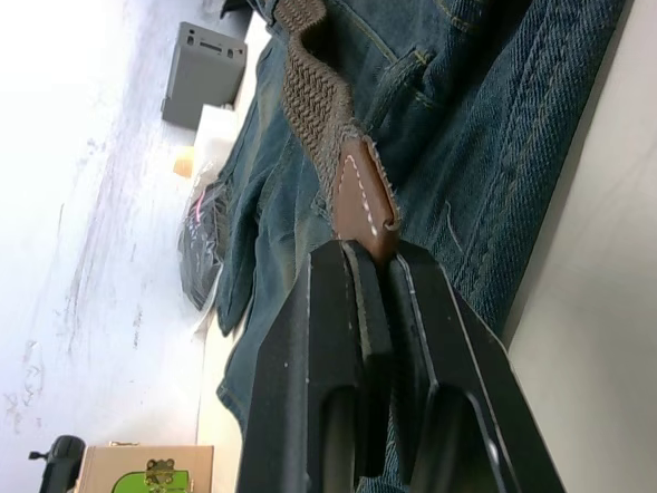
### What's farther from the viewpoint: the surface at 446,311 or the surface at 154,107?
the surface at 154,107

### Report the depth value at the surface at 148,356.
62.0 centimeters

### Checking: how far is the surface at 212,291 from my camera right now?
57.7 centimeters

